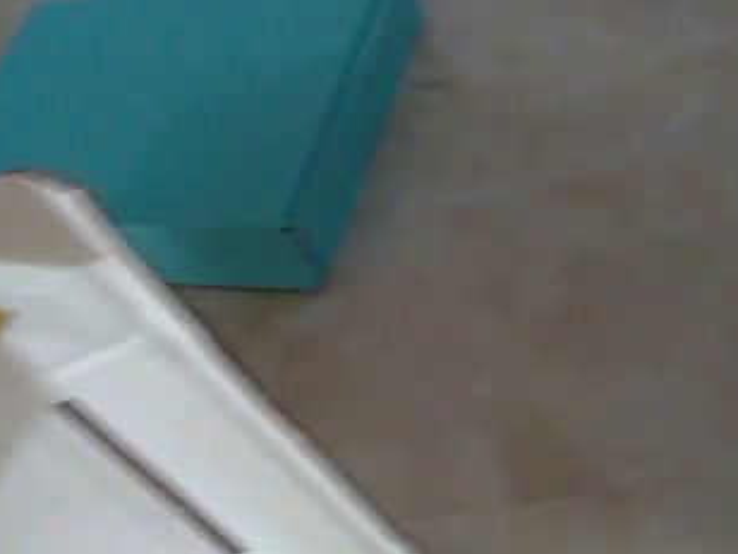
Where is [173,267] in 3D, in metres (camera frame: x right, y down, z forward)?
(-0.073, -0.003, 0.358)

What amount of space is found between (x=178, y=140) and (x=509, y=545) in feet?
0.654

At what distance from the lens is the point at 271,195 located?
1.081ft

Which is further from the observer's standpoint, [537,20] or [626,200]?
[537,20]

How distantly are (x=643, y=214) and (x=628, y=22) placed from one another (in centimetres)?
8.9

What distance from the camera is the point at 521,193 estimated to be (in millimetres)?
329

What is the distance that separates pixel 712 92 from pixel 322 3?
152 mm

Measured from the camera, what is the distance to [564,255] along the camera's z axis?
0.308m

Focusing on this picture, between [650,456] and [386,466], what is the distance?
7.9cm

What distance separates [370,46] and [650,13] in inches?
4.10

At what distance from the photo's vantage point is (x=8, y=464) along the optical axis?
180mm

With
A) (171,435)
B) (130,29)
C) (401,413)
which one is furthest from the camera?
(130,29)

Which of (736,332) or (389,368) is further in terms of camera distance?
(389,368)

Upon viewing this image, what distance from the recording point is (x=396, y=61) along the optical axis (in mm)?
377

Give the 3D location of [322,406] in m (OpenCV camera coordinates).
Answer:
(-0.015, 0.043, 0.309)

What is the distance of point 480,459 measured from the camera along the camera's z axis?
27.8 centimetres

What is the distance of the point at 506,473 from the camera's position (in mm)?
272

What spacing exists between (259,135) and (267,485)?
0.202 metres

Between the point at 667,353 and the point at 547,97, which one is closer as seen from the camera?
the point at 667,353

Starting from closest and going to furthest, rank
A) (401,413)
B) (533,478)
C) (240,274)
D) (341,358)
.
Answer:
(533,478) < (401,413) < (341,358) < (240,274)

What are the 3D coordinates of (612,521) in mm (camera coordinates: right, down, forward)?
(67, 67, 253)

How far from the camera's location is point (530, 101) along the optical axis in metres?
0.351

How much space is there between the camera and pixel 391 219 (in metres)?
0.344
